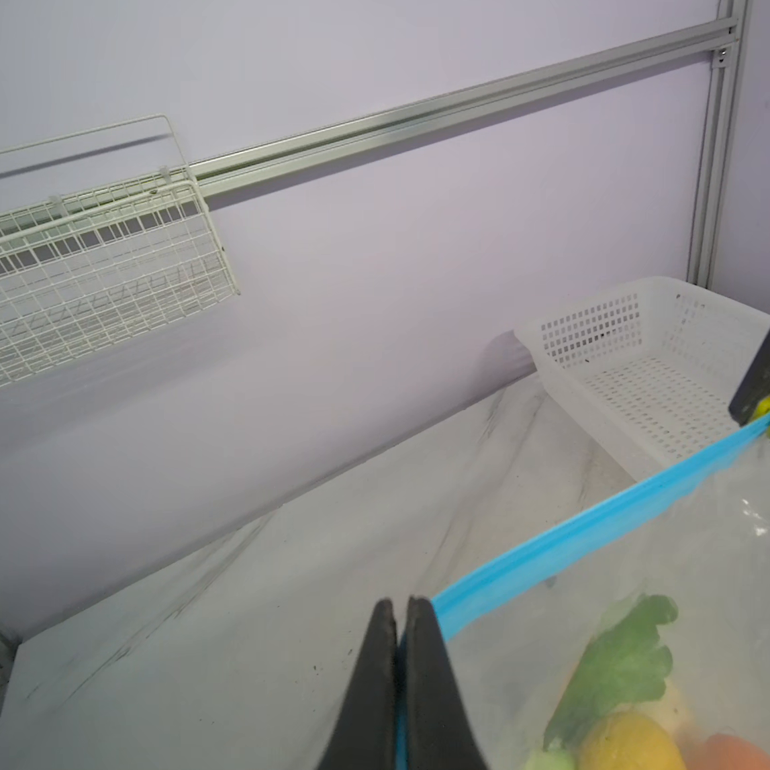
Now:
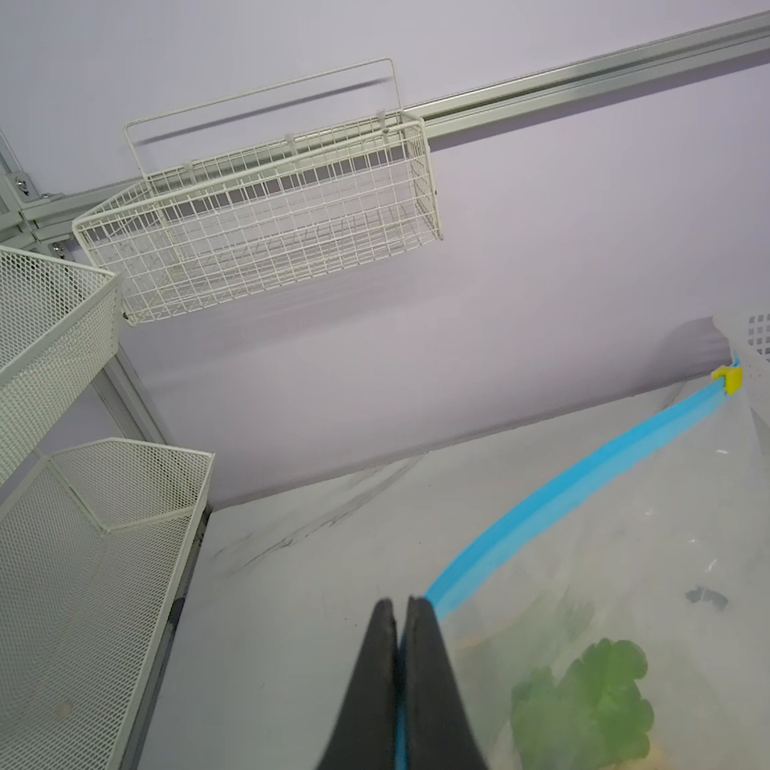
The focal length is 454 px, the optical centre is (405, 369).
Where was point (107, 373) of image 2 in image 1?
out of view
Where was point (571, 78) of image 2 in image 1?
[355, 132]
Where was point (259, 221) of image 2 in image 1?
[32, 292]
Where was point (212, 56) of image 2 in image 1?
out of view
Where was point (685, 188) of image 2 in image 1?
[473, 222]
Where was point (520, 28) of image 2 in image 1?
[299, 87]
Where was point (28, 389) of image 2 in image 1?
out of view
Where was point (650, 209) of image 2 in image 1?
[447, 243]
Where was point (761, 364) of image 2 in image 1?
[551, 365]
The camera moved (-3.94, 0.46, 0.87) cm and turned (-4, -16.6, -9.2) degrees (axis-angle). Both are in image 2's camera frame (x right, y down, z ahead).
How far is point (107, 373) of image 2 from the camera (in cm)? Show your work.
Match in image 1: out of view, so can't triangulate
Depth by eye: about 54.2 cm
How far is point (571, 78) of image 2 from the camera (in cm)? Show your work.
Match in image 1: (355, 132)
Lens distortion: small, but non-square pixels can throw off triangulation
Depth by eye: about 45.5 cm
